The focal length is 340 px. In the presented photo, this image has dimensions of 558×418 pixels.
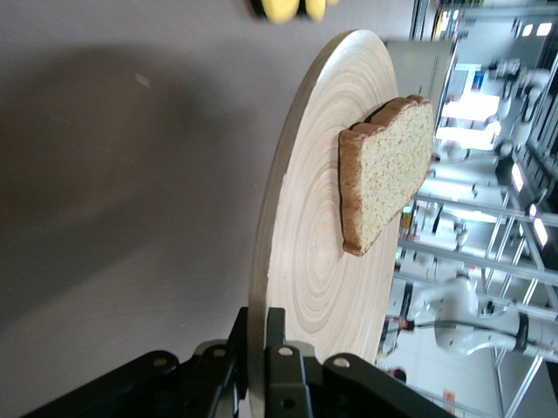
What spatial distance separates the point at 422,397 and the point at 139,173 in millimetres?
200

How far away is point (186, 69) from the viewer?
9.53 inches

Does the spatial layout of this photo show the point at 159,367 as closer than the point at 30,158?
Yes

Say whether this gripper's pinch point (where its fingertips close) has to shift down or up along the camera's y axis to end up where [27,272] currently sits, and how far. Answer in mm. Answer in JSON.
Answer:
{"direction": "up", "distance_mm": 32}

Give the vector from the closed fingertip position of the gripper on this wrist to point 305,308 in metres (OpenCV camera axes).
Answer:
(0.027, 0.005, 0.072)

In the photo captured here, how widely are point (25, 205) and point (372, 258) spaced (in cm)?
29.4

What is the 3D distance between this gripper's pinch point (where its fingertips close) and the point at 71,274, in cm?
11.6

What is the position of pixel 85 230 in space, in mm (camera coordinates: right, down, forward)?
(-113, 10, 193)

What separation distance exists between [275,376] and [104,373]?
0.611 ft

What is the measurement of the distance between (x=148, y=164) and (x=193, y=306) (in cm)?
14.7

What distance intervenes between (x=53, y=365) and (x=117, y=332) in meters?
0.044

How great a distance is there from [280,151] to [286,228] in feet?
0.195

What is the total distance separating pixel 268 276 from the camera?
0.133 m

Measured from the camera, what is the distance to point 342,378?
0.103m

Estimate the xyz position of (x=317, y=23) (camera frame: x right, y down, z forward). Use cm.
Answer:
(4.8, -25.5, 45.0)

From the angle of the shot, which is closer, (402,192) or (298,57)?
(402,192)

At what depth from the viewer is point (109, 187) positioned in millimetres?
203

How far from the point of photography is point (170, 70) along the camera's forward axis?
0.228 metres

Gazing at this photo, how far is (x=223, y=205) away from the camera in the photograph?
0.326 meters

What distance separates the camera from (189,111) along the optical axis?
25.4cm

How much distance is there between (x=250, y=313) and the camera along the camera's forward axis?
0.133m

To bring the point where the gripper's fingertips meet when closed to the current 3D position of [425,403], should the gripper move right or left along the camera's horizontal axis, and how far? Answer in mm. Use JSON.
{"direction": "right", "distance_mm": 49}

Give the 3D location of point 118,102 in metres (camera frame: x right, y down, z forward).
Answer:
(-0.096, -0.065, 0.196)

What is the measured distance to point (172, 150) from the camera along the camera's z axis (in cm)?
24.6

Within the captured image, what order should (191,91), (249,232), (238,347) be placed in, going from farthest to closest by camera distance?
(249,232), (191,91), (238,347)

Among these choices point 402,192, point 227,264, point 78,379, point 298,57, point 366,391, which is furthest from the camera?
point 298,57
